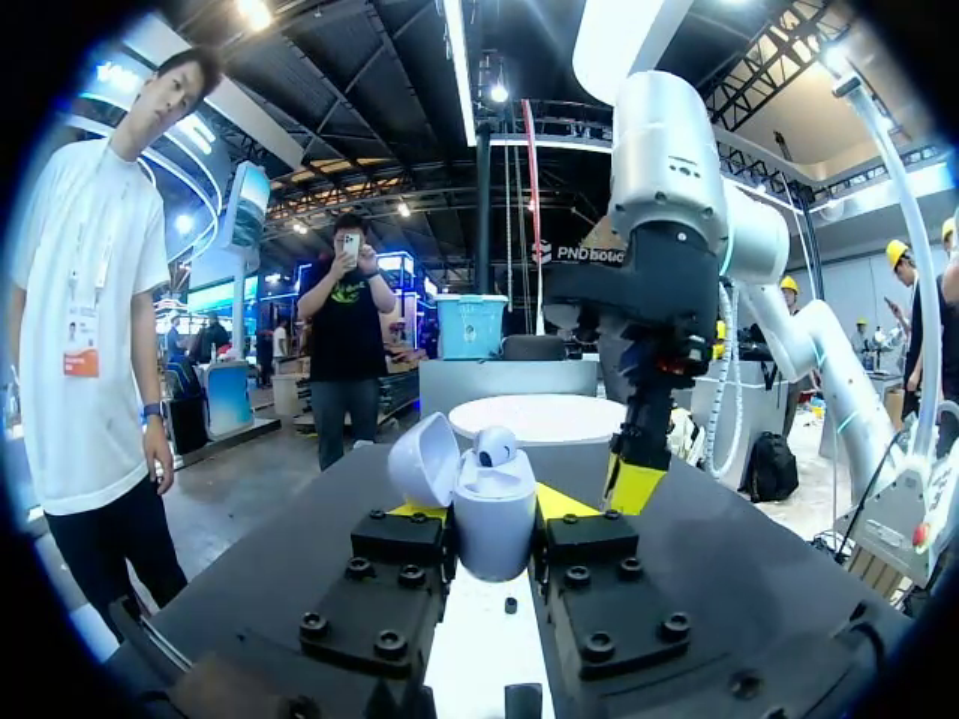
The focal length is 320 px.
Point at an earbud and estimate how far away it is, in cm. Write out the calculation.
Pixel: (495, 445)
Endpoints: (475, 450), (516, 440)
Size in the image = sqrt((516 - 475)^2 + (450 - 440)^2) = 42 px
True size: about 1.4 cm
Distance from the camera = focal length * true size / size in the image = 320 * 1.4 / 42 = 10.7 cm
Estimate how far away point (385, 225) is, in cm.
593.6
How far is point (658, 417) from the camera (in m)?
0.160
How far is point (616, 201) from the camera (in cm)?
18.8
